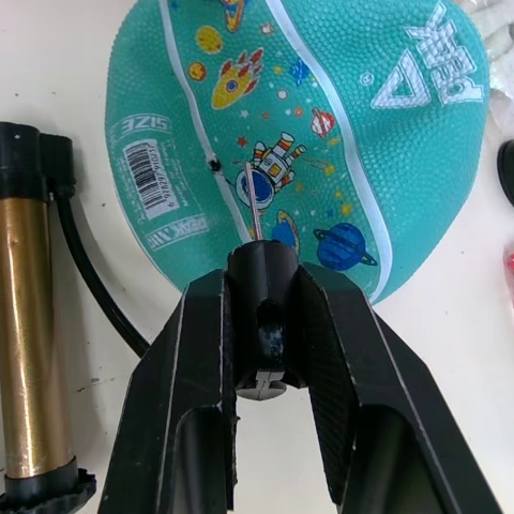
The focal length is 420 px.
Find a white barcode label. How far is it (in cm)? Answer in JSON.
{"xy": [157, 197], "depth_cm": 17.1}
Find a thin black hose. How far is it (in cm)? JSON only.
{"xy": [121, 323], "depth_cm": 21.5}
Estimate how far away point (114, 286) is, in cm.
23.9
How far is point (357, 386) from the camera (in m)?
0.061
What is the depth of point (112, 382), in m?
0.232
